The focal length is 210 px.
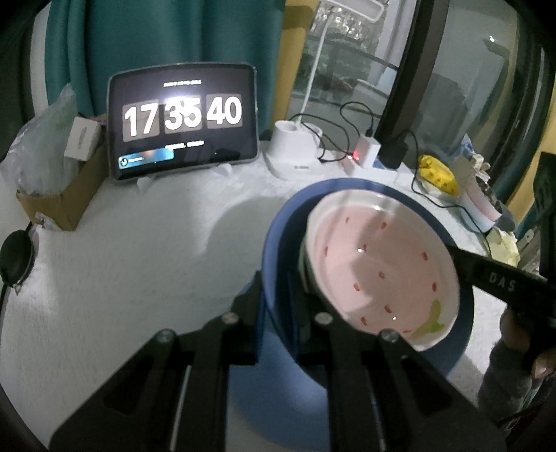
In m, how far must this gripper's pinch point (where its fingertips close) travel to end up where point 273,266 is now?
0.025

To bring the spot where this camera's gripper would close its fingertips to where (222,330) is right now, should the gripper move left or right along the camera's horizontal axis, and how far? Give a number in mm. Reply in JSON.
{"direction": "left", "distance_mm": 20}

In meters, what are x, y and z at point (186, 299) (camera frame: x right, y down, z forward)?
(-0.088, 0.074, 0.186)

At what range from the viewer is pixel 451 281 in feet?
0.361

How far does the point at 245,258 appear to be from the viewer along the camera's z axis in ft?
0.764

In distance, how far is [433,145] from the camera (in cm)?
60.5

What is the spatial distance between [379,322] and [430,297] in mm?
43

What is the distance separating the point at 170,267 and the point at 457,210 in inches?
24.94

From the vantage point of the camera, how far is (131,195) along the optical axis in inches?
10.24

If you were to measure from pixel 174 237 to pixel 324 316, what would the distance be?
20.9 cm

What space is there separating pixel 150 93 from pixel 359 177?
40.8 centimetres

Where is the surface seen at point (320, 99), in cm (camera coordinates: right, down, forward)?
(11.7, -33.0, 49.0)

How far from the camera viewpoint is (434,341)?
2.94 inches

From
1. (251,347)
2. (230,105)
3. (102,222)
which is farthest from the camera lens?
(230,105)

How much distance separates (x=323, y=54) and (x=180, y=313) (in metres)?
0.581

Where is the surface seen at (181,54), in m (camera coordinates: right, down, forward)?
(-0.163, -0.291, 0.250)

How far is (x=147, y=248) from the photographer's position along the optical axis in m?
0.213

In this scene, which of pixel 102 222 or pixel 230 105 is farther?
pixel 230 105

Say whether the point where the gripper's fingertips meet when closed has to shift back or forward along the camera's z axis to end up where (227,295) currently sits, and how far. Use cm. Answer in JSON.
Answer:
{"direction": "forward", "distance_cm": 6.9}

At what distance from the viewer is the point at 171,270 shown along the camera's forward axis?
203 millimetres

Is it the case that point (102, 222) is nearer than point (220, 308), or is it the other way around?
point (220, 308)

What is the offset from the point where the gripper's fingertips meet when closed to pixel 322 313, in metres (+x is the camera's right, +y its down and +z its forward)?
(0.019, 0.001, -0.051)

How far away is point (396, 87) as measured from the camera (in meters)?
0.440

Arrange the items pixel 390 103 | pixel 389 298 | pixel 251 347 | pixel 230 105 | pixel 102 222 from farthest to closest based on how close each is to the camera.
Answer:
pixel 390 103 > pixel 230 105 > pixel 102 222 > pixel 389 298 > pixel 251 347

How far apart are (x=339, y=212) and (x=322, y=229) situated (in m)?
0.021

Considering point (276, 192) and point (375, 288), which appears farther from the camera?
point (276, 192)

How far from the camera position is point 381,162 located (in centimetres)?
42.6
